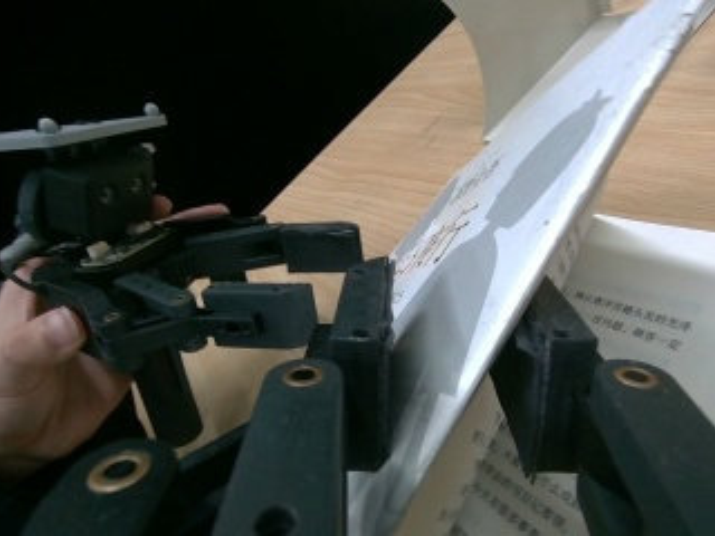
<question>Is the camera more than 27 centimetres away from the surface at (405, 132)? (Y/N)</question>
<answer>Y</answer>
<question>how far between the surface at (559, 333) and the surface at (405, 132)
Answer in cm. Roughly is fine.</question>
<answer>Approx. 36 centimetres</answer>
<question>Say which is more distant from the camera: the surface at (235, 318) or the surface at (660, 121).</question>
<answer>The surface at (660, 121)</answer>
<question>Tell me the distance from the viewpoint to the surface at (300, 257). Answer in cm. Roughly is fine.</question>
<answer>Approx. 24 centimetres</answer>
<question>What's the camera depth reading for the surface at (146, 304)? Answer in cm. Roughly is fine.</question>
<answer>Approx. 19 centimetres</answer>
